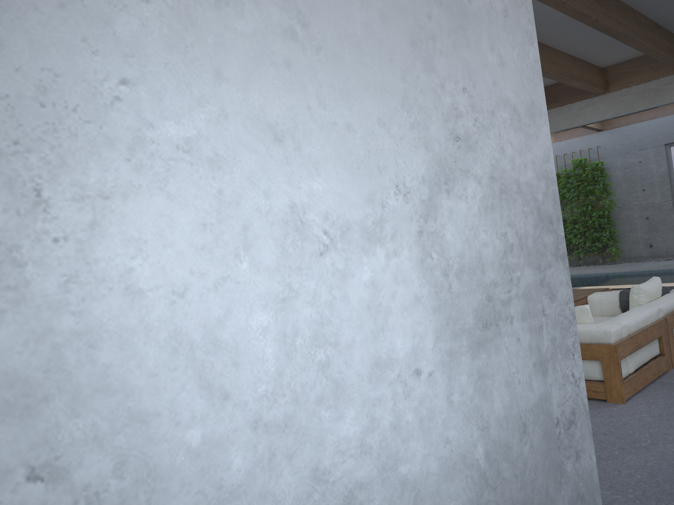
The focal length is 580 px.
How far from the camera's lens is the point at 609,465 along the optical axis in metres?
3.13

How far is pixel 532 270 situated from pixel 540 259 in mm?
62

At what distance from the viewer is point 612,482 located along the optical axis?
2.93 meters

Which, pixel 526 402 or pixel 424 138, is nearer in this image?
pixel 424 138

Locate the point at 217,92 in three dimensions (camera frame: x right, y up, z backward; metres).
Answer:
(-0.21, 0.28, -1.02)

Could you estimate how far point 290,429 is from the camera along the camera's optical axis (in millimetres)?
1065

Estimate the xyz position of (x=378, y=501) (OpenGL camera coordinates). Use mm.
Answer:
(86, -511, -1197)

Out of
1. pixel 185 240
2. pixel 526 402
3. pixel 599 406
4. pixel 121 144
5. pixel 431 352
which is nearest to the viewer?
pixel 121 144

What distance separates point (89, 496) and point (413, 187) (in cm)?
90

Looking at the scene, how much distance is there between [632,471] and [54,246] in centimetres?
315

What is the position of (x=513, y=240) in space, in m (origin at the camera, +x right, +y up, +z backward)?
(0.49, 0.03, -1.63)

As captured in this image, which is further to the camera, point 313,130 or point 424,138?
point 424,138

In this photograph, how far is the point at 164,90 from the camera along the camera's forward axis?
0.96 metres

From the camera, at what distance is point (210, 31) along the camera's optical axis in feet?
3.36

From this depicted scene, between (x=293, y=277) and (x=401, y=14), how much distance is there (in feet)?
2.35

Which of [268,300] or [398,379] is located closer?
[268,300]

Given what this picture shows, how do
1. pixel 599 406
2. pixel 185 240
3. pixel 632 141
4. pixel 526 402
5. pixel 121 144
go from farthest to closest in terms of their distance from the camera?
pixel 632 141 → pixel 599 406 → pixel 526 402 → pixel 185 240 → pixel 121 144

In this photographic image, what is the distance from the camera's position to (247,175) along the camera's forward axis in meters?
1.05

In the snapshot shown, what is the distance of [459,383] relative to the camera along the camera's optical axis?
1408mm

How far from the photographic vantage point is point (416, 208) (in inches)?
53.5

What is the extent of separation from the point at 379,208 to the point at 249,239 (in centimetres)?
35

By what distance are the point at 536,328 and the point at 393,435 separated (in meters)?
0.64

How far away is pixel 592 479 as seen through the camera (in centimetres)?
181
